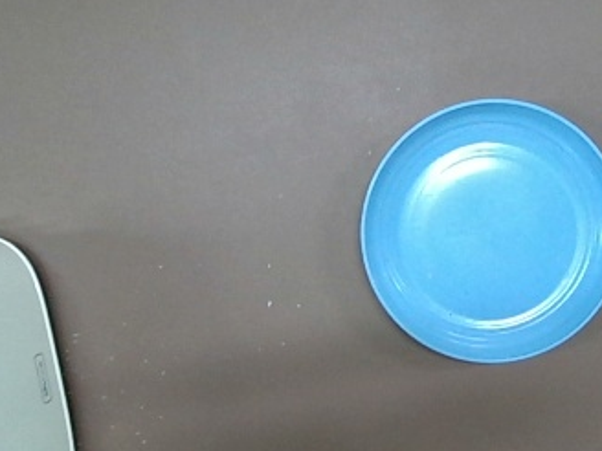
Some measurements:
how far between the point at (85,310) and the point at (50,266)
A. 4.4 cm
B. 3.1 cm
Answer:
A. 4.4 cm
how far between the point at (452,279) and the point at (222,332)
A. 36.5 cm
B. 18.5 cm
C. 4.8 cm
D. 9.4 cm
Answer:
B. 18.5 cm
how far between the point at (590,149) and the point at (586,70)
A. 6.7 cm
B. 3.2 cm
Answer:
A. 6.7 cm
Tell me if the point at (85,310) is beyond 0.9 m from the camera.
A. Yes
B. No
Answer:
B. No
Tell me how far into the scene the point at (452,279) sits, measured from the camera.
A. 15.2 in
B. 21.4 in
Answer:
B. 21.4 in
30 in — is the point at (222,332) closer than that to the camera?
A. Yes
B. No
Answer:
A. Yes
